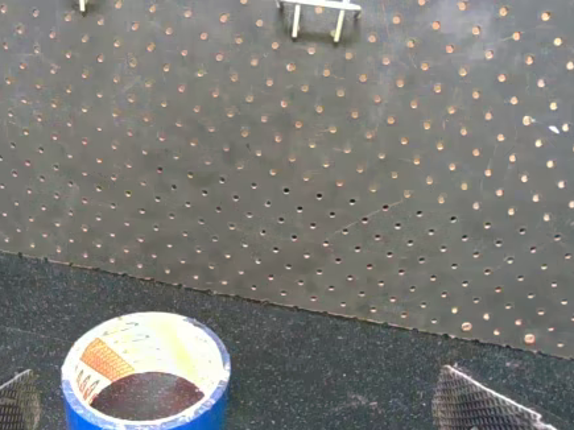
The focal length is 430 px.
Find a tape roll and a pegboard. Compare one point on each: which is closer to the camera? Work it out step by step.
Tape roll: pixel (148, 363), depth: about 28.3 cm
Pegboard: pixel (396, 177), depth: about 31.9 cm
Depths: 28.3 < 31.9
Closer: tape roll
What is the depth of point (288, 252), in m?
0.358
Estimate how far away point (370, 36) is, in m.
0.286
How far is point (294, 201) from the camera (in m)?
0.339
